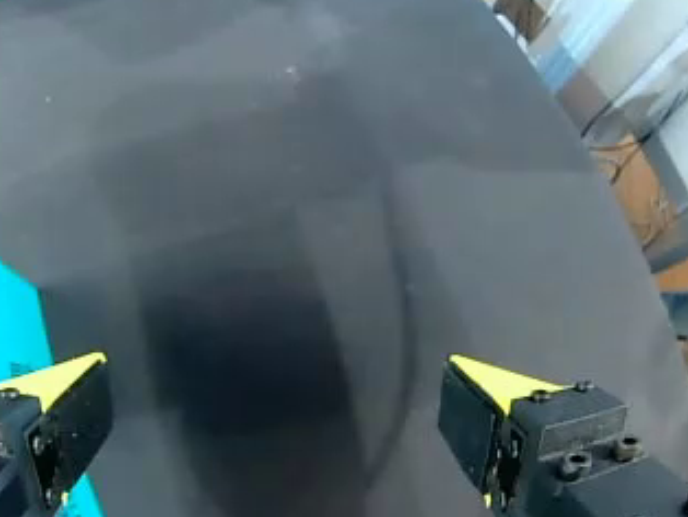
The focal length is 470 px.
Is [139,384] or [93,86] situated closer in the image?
[139,384]

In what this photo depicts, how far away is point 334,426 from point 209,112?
31.5 centimetres

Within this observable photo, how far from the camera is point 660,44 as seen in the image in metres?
0.633

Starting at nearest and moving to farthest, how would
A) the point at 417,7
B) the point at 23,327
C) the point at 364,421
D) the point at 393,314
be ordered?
the point at 23,327 < the point at 364,421 < the point at 393,314 < the point at 417,7

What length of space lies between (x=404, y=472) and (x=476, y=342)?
5.30 inches

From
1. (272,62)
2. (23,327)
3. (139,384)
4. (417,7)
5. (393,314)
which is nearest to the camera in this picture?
(23,327)

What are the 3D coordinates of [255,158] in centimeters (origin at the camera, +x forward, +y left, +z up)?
(42.3, 8.3, 9.3)

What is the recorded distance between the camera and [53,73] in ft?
1.301

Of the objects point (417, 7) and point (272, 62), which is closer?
point (272, 62)

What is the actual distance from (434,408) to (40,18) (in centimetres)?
60.7

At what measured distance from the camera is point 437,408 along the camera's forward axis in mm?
393

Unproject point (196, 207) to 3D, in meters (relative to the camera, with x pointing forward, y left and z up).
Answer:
(0.395, 0.131, 0.044)

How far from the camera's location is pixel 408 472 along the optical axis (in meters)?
0.370

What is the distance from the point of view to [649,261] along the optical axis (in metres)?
1.219

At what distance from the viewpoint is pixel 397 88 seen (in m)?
0.492

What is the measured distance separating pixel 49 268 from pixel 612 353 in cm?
57.7

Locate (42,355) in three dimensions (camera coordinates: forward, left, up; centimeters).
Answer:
(30.7, 23.3, -8.7)

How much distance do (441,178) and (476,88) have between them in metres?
0.147

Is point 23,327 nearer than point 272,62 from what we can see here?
Yes

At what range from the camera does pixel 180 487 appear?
32.3 cm

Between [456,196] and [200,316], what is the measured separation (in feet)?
0.904

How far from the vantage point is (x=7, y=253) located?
336 mm

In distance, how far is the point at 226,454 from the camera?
1.117 feet
